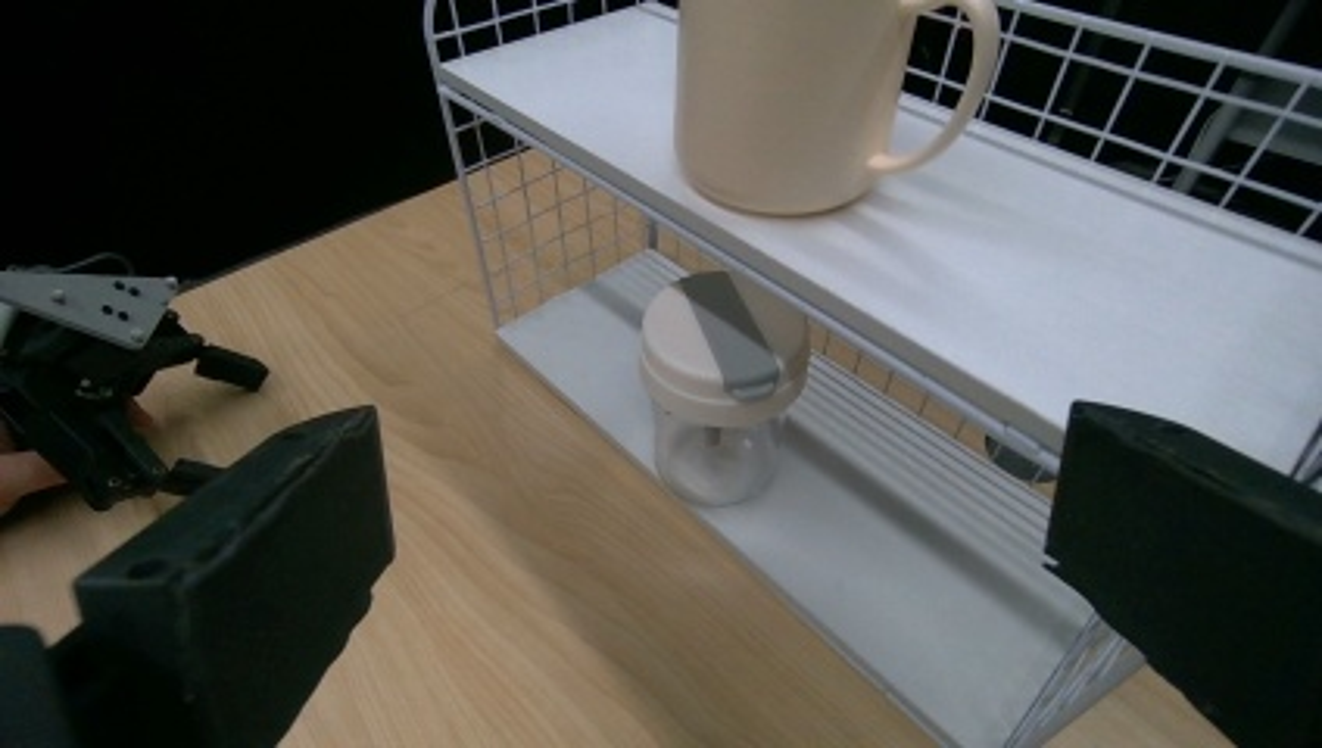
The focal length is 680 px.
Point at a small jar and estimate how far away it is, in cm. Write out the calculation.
Location: (721, 366)
Edge pixels: (642, 383), (797, 394)
Span in pixels = √((797 − 642)² + (394 − 383)²) = 155 px
True span ≈ 7.2 cm
Distance = focal length × true span ÷ span in pixels = 680 × 7.2 ÷ 155 = 31.6 cm
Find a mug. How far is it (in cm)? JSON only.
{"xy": [790, 63], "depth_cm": 21.0}
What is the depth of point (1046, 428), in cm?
18.8
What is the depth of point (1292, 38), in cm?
146.0
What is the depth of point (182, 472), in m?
0.381
